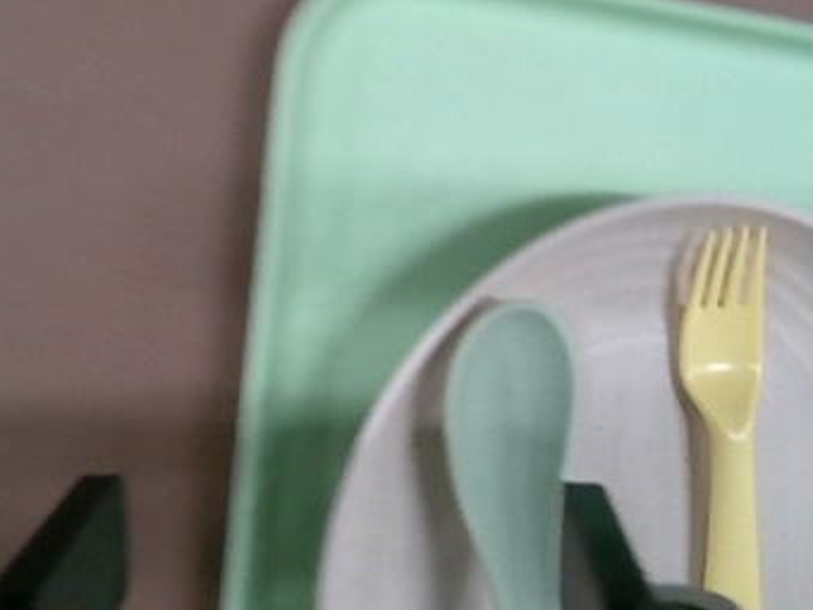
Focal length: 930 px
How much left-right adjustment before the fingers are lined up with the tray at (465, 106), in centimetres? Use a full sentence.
To line the gripper up with the tray at (465, 106), it needs to move 2.7 centimetres to the right.
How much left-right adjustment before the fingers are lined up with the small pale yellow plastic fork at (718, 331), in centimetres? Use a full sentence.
To line the gripper up with the small pale yellow plastic fork at (718, 331), it needs to move 9.8 centimetres to the right.
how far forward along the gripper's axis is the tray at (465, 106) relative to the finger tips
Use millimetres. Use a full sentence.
In the gripper's forward direction, the gap from the tips to the tray at (465, 106) measures 88 millimetres.
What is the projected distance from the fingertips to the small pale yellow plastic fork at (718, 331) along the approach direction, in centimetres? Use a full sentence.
In the pointing direction, the distance still to close between the jaws and the small pale yellow plastic fork at (718, 331) is 9.2 centimetres.
